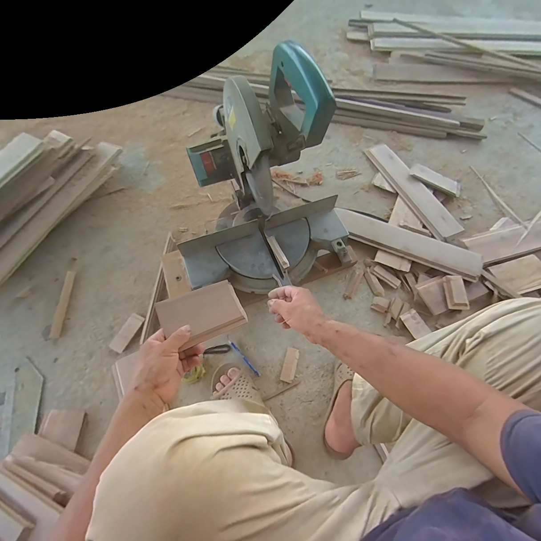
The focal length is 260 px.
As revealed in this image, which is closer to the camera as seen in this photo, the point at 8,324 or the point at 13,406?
the point at 13,406

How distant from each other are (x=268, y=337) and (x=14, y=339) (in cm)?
67.5

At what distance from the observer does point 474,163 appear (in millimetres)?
1002

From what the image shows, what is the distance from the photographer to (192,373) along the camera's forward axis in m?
0.653

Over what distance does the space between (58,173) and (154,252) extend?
391 mm

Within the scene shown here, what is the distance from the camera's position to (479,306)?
0.761 metres

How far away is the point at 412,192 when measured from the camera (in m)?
0.894

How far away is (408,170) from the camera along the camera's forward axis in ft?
3.079

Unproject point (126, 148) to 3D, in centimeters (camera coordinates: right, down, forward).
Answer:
(-54.9, -46.3, 99.9)

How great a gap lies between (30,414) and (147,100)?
1.161 metres

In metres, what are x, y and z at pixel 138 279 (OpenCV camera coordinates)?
(-0.392, 0.026, 0.781)

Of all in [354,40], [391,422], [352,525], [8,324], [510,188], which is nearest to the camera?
[352,525]

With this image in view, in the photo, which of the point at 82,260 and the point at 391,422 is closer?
the point at 391,422

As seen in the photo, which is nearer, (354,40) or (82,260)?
(82,260)

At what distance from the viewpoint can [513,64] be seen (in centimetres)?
121.8

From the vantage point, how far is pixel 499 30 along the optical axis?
1340 millimetres

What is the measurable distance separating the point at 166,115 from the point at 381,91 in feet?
3.072

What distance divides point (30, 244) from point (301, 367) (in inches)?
34.50

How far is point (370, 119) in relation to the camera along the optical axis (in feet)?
3.533

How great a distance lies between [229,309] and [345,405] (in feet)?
1.089

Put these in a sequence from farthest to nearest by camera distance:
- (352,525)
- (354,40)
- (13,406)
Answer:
(354,40) > (13,406) > (352,525)

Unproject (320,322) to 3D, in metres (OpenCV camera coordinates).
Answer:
(0.086, 0.088, 0.448)

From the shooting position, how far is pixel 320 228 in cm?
73.5
